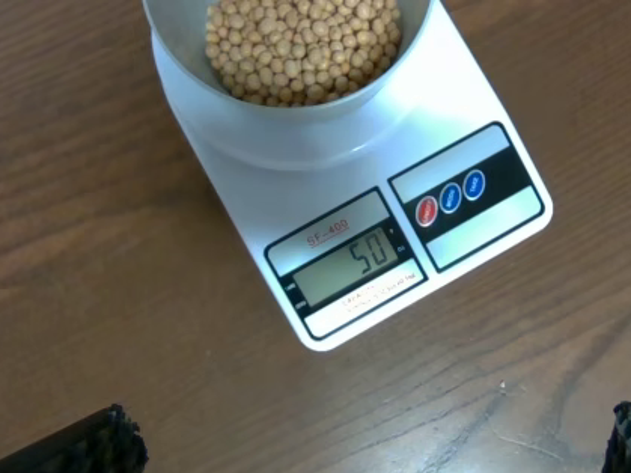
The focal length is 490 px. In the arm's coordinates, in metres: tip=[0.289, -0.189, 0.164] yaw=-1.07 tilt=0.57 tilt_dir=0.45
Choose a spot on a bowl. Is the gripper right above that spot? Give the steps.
Bowl: at (298, 61)
Spot straight below the gripper: (365, 369)
Error right in the image ≈ -0.032 m
Error up in the image ≈ 0.142 m
Image right, in the arm's axes = (cos(yaw), sin(yaw)) = (cos(-1.07), sin(-1.07)) = (0.480, -0.877)
Image up, in the arm's axes = (-sin(yaw), cos(yaw)) = (0.877, 0.480)
Move = error right * image right + error up * image up = -0.032 * (0.480, -0.877) + 0.142 * (0.877, 0.480) = (0.109, 0.096) m
New position = tip + move = (0.289, -0.189) + (0.109, 0.096) = (0.398, -0.093) m
Distance to move = sqrt(0.109^2 + 0.096^2) = 0.145 m
Lined up (within 0.02 m)? 0.145 >= 0.02, so no
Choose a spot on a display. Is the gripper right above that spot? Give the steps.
Display: at (351, 259)
Spot straight below the gripper: (365, 369)
Error right in the image ≈ -0.008 m
Error up in the image ≈ 0.057 m
Image right, in the arm's axes = (cos(yaw), sin(yaw)) = (cos(-1.07), sin(-1.07)) = (0.480, -0.877)
Image up, in the arm's axes = (-sin(yaw), cos(yaw)) = (0.877, 0.480)
Move = error right * image right + error up * image up = -0.008 * (0.480, -0.877) + 0.057 * (0.877, 0.480) = (0.046, 0.034) m
New position = tip + move = (0.289, -0.189) + (0.046, 0.034) = (0.335, -0.155) m
Distance to move = sqrt(0.046^2 + 0.034^2) = 0.057 m
Lined up (within 0.02 m)? 0.057 >= 0.02, so no
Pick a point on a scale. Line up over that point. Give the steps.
Scale: at (472, 91)
Spot straight below the gripper: (365, 369)
Error right in the image ≈ 0.054 m
Error up in the image ≈ 0.145 m
Image right, in the arm's axes = (cos(yaw), sin(yaw)) = (cos(-1.07), sin(-1.07)) = (0.480, -0.877)
Image up, in the arm's axes = (-sin(yaw), cos(yaw)) = (0.877, 0.480)
Move = error right * image right + error up * image up = 0.054 * (0.480, -0.877) + 0.145 * (0.877, 0.480) = (0.153, 0.022) m
New position = tip + move = (0.289, -0.189) + (0.153, 0.022) = (0.442, -0.167) m
Distance to move = sqrt(0.153^2 + 0.022^2) = 0.155 m
Lined up before moving (within 0.02 m)? 0.155 >= 0.02, so no
